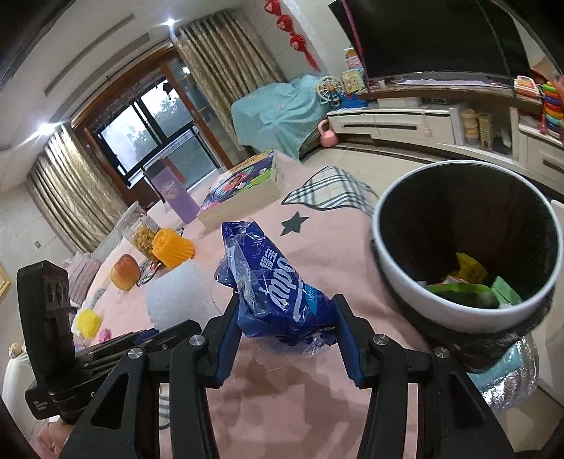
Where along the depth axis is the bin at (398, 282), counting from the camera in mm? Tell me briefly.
131 mm or so.
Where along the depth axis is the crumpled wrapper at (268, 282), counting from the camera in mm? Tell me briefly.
94 mm or so.
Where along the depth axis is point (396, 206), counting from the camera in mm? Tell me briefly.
198 mm or so.
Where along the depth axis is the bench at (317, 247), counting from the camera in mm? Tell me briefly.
232 mm or so.
